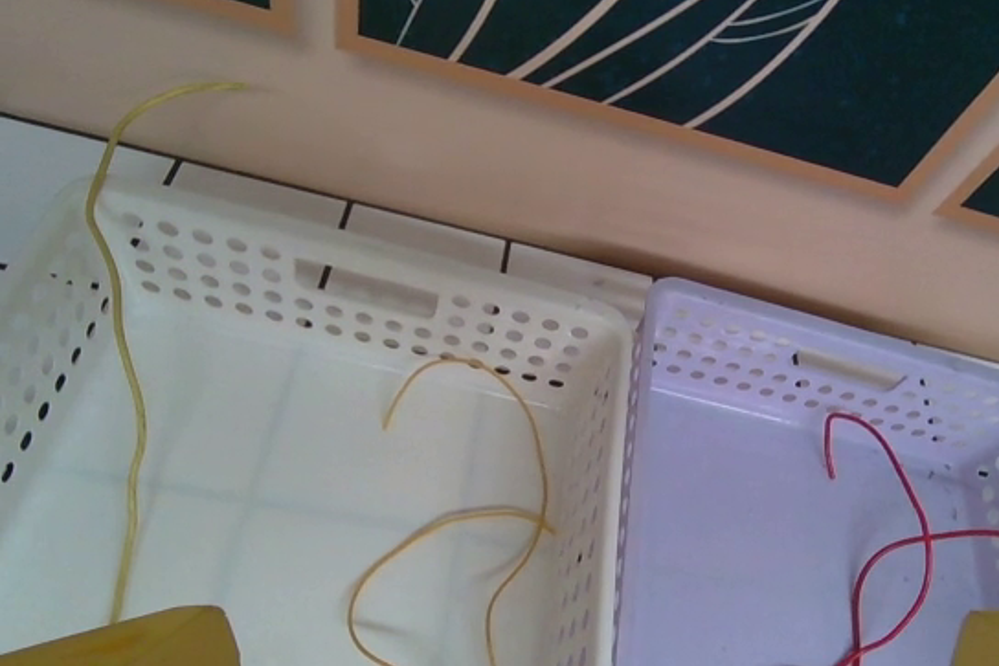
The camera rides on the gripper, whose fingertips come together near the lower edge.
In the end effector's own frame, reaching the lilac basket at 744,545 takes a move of 8 cm right, 18 cm down and 25 cm forward.
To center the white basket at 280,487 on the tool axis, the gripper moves 15 cm left and 13 cm down.
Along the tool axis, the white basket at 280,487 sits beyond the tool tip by 21 cm.
